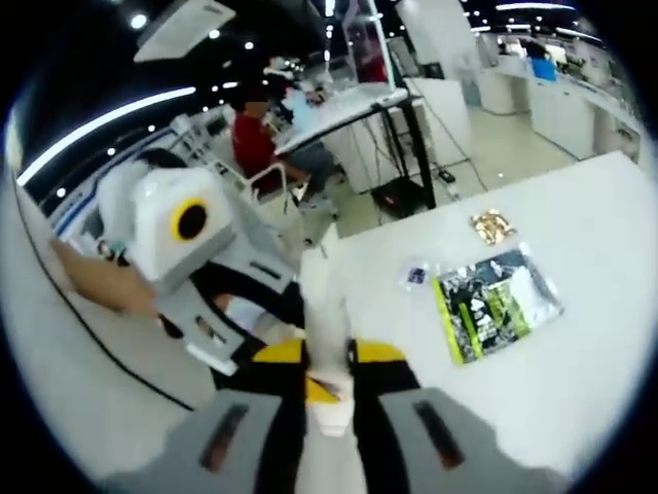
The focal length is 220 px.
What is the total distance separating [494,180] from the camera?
1.284 meters

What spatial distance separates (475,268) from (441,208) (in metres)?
0.134

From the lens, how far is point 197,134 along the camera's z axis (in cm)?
387.7

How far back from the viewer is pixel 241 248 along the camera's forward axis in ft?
0.515

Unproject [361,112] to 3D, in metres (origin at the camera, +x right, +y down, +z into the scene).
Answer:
(0.054, -0.230, 0.322)

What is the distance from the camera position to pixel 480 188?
1.300 metres

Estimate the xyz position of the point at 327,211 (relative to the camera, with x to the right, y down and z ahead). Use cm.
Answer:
(-2.5, -29.0, 186.2)

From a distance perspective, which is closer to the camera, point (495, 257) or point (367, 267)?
point (495, 257)

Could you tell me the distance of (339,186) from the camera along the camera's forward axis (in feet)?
7.170

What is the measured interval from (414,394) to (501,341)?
0.184 metres

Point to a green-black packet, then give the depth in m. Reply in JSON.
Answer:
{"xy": [494, 301], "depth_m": 0.189}

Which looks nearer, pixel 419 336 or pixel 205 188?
pixel 205 188

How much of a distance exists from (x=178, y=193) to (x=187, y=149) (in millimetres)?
5582

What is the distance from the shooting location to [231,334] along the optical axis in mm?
111

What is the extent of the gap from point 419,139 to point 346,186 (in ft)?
5.315

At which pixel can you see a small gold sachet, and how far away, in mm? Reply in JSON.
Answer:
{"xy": [491, 224], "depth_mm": 257}

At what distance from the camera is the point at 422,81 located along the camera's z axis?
1214 millimetres

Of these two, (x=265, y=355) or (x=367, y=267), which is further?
(x=367, y=267)

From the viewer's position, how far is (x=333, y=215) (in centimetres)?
185.4
